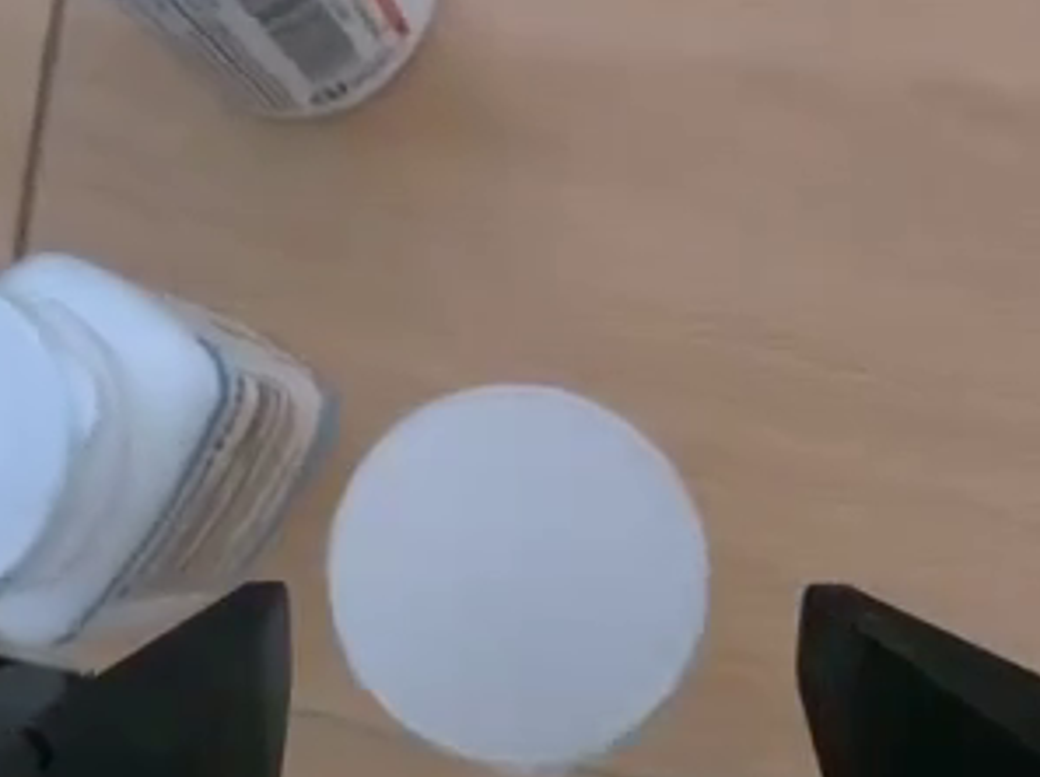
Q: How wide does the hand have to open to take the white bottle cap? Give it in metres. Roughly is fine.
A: About 0.04m across.
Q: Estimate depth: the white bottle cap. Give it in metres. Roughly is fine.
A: Estimated at 0.13m.
